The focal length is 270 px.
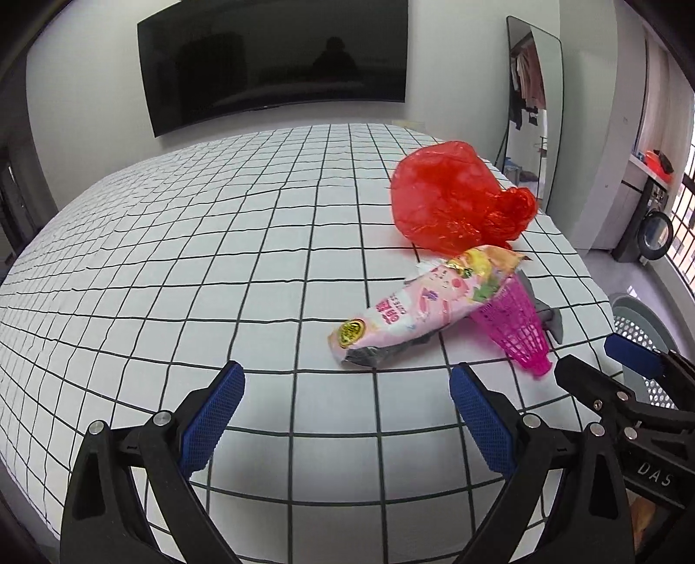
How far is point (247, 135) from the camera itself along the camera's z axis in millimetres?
567

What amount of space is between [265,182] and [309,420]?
12.38 inches

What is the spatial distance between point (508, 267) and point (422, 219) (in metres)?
0.083

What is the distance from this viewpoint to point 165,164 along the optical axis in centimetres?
48.5

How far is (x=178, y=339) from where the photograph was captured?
6.52 inches

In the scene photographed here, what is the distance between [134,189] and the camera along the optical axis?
39.5 centimetres

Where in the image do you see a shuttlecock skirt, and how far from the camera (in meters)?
(517, 323), 0.145 meters

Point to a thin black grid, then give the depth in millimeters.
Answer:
[215, 256], 229 millimeters

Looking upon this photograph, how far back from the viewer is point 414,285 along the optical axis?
5.86 inches

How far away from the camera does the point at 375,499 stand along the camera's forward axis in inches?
4.00

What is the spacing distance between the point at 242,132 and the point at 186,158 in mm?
906

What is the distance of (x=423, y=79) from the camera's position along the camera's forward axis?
3.309 feet

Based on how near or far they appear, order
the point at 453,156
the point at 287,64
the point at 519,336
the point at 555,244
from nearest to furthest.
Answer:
the point at 519,336, the point at 453,156, the point at 555,244, the point at 287,64

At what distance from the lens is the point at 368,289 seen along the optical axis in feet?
0.648

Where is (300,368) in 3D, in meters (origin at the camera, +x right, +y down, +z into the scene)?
(-0.029, 0.047, 0.154)

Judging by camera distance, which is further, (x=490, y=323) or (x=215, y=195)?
(x=215, y=195)

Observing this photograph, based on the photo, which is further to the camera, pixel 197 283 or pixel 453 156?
pixel 197 283

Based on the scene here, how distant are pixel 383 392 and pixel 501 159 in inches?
63.11

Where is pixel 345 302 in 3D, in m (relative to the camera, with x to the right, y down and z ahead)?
(-0.002, 0.009, 0.190)
